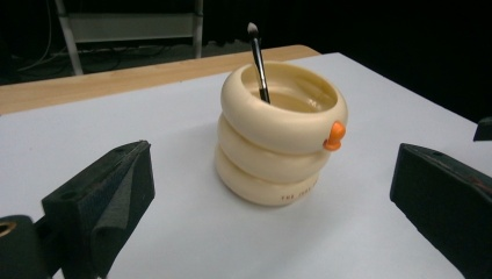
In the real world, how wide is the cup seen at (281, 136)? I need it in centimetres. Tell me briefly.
Around 9.6 centimetres, I'd say.

